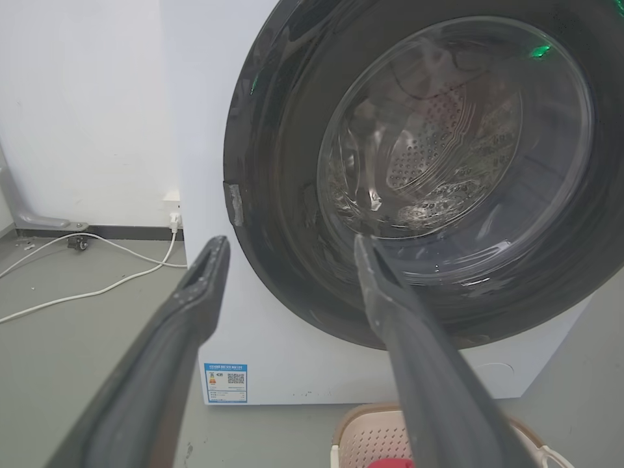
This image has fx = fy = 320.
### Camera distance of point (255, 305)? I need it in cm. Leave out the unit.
45.6

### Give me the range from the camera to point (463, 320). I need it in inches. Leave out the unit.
17.5

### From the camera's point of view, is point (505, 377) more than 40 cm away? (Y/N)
Y

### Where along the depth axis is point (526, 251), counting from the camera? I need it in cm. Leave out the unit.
41.6

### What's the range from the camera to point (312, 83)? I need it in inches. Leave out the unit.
11.2

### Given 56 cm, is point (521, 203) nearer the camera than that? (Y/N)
Y

